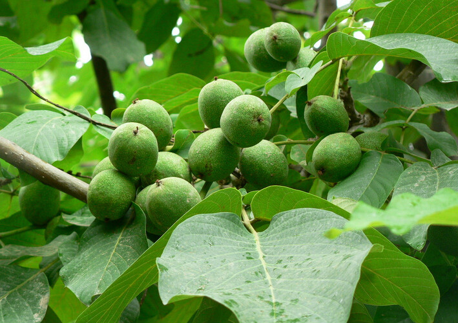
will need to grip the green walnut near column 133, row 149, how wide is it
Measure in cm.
4.2 centimetres
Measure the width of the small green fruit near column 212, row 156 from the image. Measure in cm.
4.4 centimetres
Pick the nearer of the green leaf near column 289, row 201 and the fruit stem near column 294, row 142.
The green leaf
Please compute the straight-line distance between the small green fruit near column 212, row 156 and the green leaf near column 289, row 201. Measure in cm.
9.1 centimetres
